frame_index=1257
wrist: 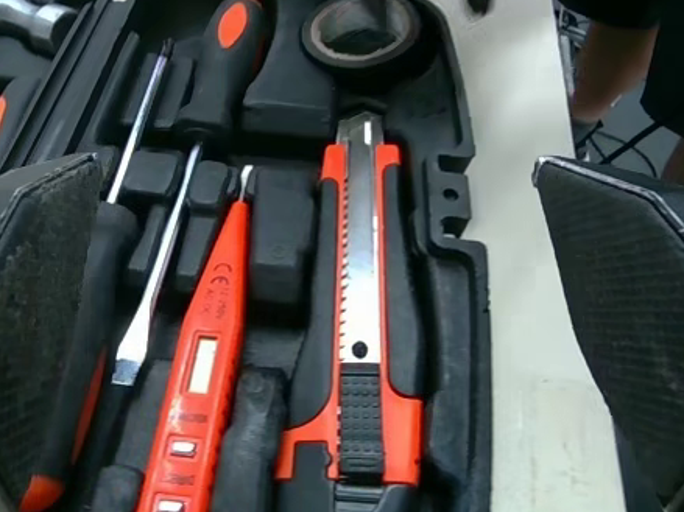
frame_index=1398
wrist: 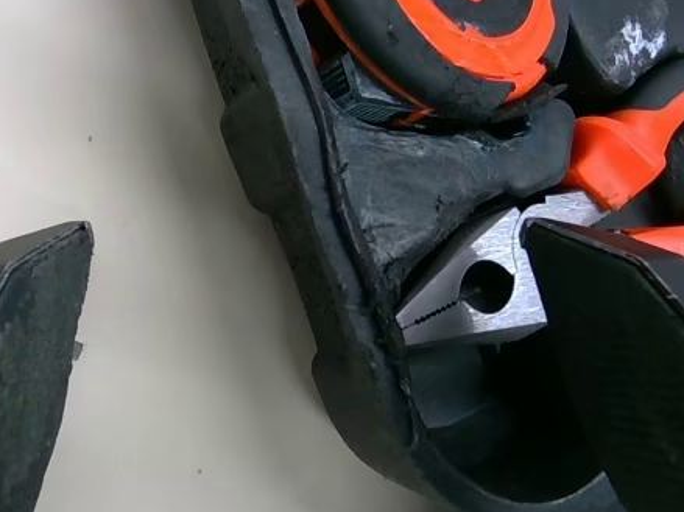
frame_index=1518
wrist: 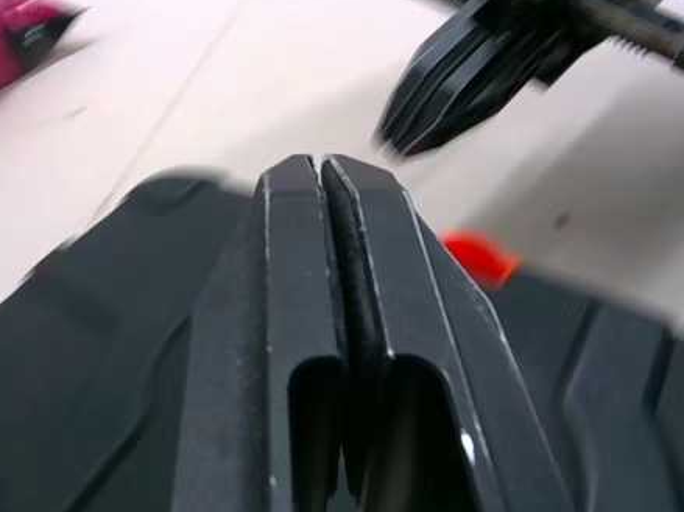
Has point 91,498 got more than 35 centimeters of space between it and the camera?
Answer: No
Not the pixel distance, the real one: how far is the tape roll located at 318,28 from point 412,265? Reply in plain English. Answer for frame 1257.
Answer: I'd say 11 centimeters.
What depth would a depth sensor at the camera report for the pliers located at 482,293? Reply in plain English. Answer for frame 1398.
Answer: Roughly 11 centimeters.
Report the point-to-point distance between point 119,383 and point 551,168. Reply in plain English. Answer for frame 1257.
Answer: Roughly 13 centimeters in a straight line.
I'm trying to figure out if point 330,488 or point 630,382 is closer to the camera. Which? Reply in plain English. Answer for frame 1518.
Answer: Point 330,488, it seems.
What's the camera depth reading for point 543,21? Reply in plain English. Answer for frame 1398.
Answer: About 12 centimeters from the camera.
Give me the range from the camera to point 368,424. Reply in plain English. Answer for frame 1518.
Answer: Looks like 6 centimeters.
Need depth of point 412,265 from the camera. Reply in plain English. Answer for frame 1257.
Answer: The camera is 20 centimeters from point 412,265.
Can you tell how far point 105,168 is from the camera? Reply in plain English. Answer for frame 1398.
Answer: Roughly 10 centimeters from the viewpoint.
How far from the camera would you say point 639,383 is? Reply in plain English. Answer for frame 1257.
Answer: 8 centimeters, roughly.
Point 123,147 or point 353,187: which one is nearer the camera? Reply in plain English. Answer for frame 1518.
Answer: Closer: point 353,187
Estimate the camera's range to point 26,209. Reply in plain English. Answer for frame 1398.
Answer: It's about 10 centimeters away.
